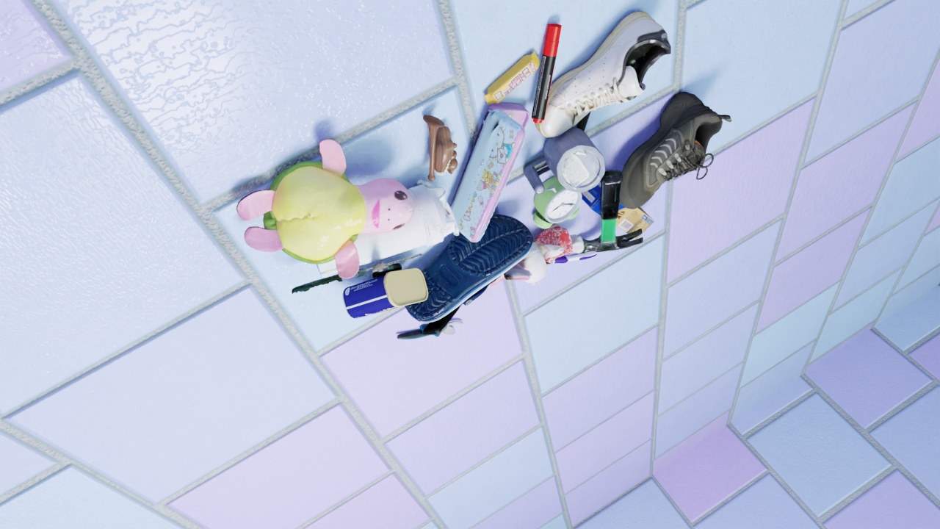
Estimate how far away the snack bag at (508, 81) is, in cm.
99.5
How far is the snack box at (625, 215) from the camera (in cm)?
131.5
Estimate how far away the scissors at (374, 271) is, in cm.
105.0
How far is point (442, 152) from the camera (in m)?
0.980
